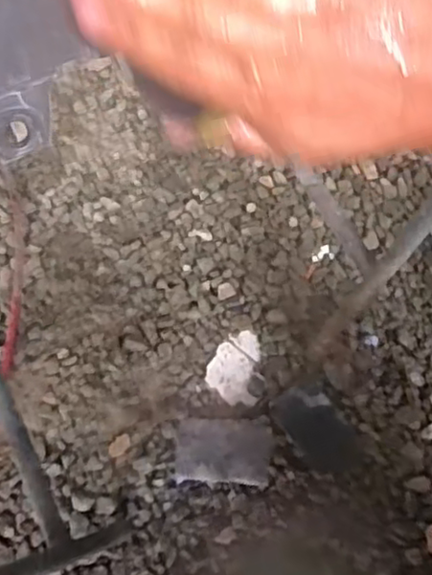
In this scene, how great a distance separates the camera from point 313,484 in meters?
0.860

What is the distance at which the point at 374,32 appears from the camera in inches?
10.33

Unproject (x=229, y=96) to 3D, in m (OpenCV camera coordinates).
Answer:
(0.006, -0.081, 0.272)

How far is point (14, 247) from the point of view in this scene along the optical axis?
3.384 feet

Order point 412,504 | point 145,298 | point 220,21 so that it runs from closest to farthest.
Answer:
point 220,21 < point 412,504 < point 145,298

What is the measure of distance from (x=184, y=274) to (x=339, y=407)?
27.7 cm

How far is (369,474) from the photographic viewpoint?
0.846 meters

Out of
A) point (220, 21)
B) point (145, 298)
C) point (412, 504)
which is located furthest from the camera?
point (145, 298)

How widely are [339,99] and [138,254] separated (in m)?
0.751

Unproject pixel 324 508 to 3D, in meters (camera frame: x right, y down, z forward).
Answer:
(0.129, 0.252, 0.854)

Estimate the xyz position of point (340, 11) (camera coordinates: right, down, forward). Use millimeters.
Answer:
(51, -112, 257)

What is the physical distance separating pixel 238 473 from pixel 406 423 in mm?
216

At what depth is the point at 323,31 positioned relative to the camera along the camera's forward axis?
25.8 cm

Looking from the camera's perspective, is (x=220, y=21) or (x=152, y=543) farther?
(x=152, y=543)

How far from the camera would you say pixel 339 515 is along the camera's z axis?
85.2 cm

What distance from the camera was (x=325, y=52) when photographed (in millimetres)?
261

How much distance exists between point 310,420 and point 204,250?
0.281 m

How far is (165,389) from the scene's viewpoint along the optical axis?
0.933 metres

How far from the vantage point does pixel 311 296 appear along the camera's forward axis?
3.137ft

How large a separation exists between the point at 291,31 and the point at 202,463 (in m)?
0.705

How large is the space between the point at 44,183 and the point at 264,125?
0.853 metres

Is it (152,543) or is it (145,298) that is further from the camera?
(145,298)
